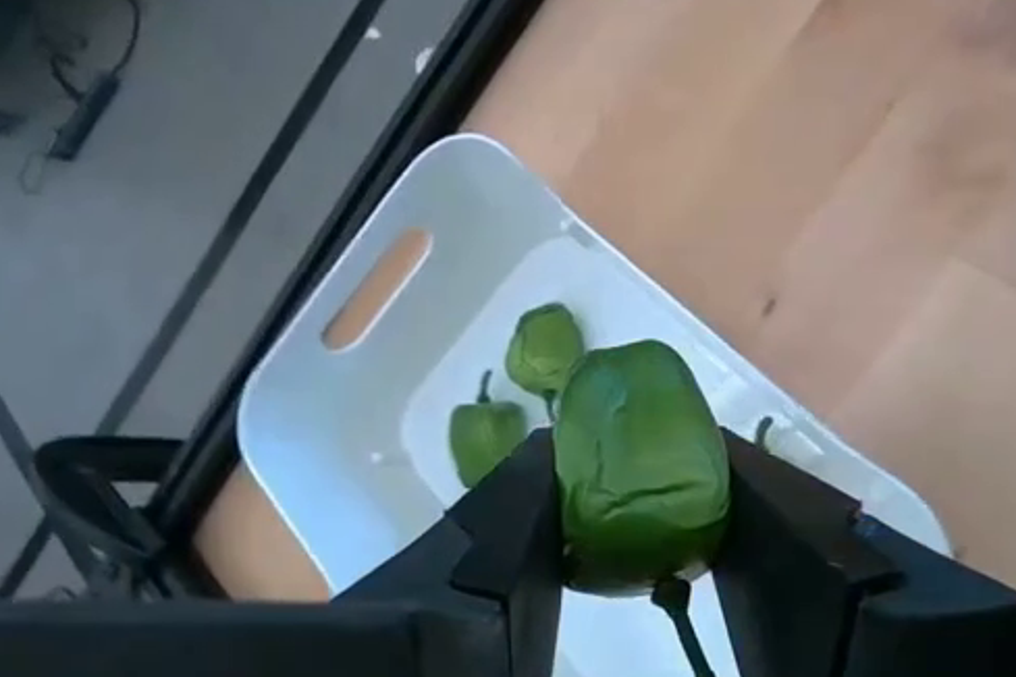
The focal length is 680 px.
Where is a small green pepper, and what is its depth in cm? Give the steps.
Position in the image: (489, 428)
Edges: (453, 453), (510, 402)
Apparent span = √((510 − 453)² + (453 − 402)²) = 76 px
True span ≈ 3.0 cm
Depth = focal length × true span ÷ apparent span = 680 × 3.0 ÷ 76 = 26.8 cm
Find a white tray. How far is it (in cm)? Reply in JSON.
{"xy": [341, 410], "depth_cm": 26.1}
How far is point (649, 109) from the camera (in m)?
0.28
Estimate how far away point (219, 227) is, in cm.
152.0
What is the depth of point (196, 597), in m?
0.32
